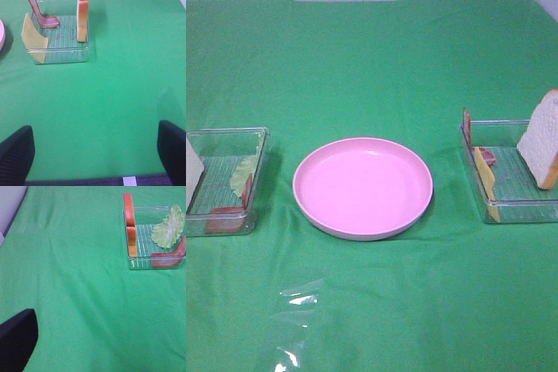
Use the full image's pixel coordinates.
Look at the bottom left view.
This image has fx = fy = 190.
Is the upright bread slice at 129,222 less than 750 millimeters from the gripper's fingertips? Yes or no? yes
